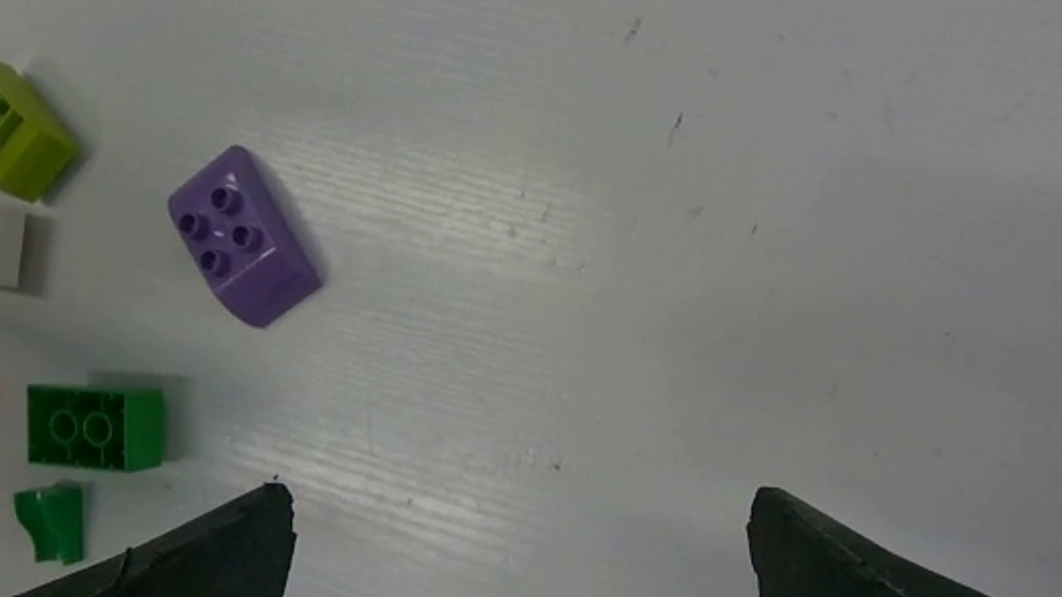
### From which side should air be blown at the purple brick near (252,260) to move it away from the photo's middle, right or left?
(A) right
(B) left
(A)

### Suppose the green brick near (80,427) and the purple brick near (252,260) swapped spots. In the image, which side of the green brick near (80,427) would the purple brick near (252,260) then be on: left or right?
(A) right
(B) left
(B)

